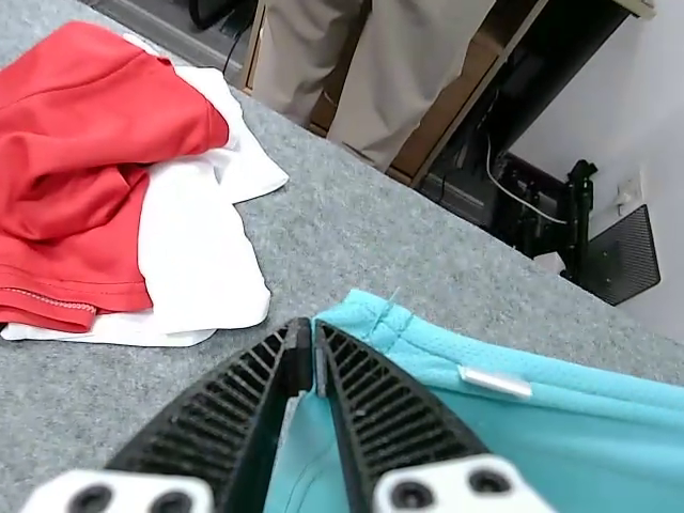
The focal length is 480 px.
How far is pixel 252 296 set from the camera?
0.352 metres

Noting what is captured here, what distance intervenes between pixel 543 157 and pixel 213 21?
1.188 m

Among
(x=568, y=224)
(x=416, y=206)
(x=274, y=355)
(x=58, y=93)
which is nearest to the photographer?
(x=274, y=355)

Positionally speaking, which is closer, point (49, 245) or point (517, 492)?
point (517, 492)

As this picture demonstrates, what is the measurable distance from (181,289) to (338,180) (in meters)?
0.194

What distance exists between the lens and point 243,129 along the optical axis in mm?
466

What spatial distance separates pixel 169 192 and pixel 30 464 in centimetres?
20.6

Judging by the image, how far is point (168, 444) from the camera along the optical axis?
0.283 feet

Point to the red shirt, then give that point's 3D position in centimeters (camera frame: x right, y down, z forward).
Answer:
(97, 127), at (-17.5, -9.3, 36.8)

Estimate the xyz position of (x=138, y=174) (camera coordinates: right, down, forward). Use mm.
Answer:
(-152, -61, 388)

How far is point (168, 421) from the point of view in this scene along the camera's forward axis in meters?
0.092

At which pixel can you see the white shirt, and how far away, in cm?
[202, 267], 35.6 cm

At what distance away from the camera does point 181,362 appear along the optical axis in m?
0.324

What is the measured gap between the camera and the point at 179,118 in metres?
0.393

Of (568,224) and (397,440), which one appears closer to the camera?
(397,440)

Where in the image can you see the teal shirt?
(513,417)

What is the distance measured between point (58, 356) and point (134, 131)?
174 millimetres

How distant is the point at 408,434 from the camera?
0.089m

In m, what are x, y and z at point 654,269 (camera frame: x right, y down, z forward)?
(0.541, 0.031, 0.811)

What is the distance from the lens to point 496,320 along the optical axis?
1.383 feet
